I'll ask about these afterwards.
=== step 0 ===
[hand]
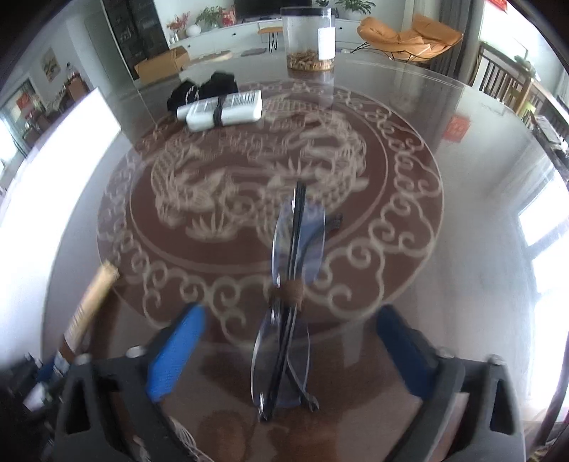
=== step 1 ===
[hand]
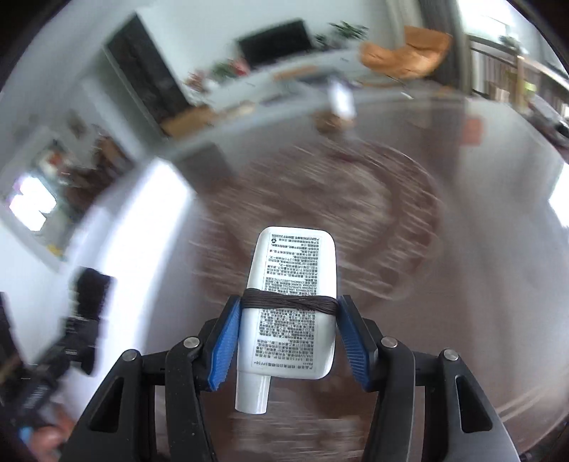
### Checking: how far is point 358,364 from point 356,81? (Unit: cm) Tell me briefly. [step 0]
Straight-line distance, point 358,364 to point 356,81: 31.9 cm.

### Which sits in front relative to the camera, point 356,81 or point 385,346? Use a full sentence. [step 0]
Between point 356,81 and point 385,346, the lens is nearest to point 385,346.

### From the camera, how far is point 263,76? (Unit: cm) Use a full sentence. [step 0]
Along the camera's viewing axis, point 263,76 is 25.1 cm out.

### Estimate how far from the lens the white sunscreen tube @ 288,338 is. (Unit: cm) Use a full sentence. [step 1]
Looking through the camera, the white sunscreen tube @ 288,338 is about 10.1 cm away.

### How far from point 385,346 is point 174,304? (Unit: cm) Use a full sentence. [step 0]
Point 385,346 lies at a distance from point 174,304 of about 12.1 cm.

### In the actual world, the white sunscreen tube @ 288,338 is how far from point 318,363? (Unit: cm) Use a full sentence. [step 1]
The direct distance between the white sunscreen tube @ 288,338 and point 318,363 works out to 2.1 cm.

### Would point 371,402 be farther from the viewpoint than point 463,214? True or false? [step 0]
False.

